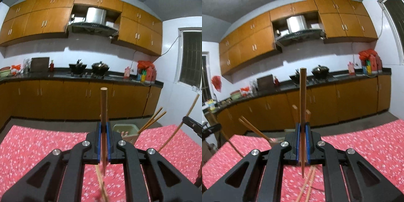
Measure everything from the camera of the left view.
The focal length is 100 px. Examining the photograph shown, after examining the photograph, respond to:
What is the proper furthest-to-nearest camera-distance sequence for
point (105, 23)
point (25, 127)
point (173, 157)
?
point (105, 23)
point (25, 127)
point (173, 157)

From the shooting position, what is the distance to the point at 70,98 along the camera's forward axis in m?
1.390

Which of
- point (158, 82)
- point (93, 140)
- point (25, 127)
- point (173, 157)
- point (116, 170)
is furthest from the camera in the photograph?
point (158, 82)

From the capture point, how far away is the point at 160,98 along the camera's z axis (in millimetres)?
1828

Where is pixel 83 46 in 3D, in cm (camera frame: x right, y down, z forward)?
(-34.5, -106.3, 163.7)

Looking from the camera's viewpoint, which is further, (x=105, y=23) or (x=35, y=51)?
(x=105, y=23)

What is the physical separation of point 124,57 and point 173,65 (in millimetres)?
1090

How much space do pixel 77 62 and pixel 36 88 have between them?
2.495ft

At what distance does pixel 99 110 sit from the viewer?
1.601 m

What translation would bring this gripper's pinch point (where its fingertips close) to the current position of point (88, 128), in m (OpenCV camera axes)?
(-0.199, 0.403, 1.343)

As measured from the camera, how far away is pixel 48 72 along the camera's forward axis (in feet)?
4.845

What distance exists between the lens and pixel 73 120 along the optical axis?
1563mm

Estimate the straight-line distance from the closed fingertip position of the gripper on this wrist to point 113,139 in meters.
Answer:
0.043

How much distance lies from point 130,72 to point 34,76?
6.385ft

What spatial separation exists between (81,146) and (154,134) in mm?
600

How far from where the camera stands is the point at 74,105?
4.769 ft

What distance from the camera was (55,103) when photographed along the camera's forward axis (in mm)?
1359

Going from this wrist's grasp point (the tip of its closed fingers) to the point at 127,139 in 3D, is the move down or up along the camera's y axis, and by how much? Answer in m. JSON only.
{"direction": "down", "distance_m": 0.096}

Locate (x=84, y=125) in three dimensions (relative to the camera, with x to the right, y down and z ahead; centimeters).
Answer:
(-27.2, 40.2, 154.6)

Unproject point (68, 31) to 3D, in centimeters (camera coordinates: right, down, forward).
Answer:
(-60.1, -127.2, 132.7)

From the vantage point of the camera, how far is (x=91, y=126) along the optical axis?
5.037 feet

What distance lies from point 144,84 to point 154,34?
1.198m

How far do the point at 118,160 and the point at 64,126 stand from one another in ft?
5.043

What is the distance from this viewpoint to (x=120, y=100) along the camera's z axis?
1620 millimetres

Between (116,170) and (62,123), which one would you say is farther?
(62,123)

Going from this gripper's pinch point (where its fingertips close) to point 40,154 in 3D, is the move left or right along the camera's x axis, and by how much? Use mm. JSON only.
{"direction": "left", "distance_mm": 259}
